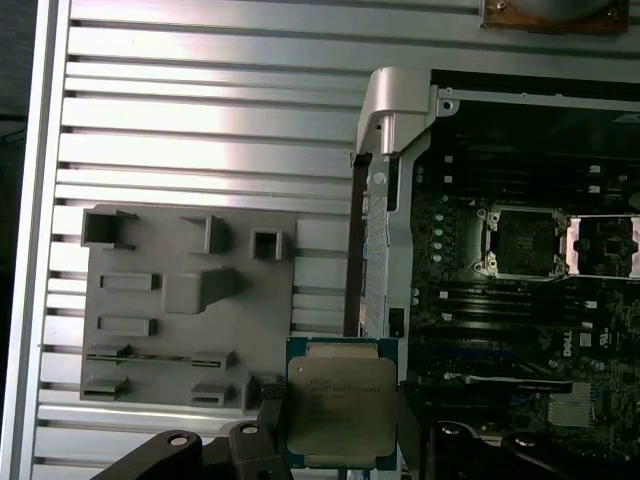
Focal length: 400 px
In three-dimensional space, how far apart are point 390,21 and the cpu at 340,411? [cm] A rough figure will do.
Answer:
43
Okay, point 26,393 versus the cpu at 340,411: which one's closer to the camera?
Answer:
cpu at 340,411
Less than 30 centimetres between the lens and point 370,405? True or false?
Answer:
True
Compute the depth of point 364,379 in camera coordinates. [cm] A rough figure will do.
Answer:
15
